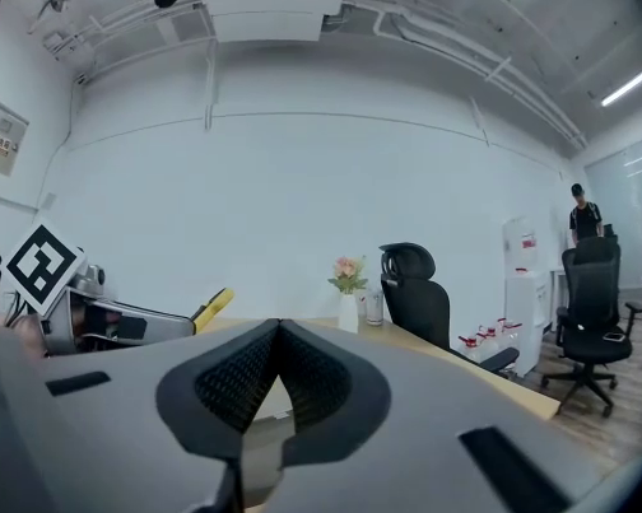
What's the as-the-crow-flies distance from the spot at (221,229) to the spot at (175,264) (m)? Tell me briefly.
Measured in 3D, the distance from the spot at (221,229) to the spot at (175,264) is 0.371 meters.
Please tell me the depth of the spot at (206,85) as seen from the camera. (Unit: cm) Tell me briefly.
The spot at (206,85) lies at roughly 96.0 centimeters from the camera.
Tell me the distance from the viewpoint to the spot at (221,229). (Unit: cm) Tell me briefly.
Looking through the camera, the spot at (221,229) is about 103.3 centimeters away.
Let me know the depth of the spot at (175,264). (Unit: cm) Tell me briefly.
From the lens, the spot at (175,264) is about 97.4 centimeters away.
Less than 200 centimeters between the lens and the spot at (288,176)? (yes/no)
yes
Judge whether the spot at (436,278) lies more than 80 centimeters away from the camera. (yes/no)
yes
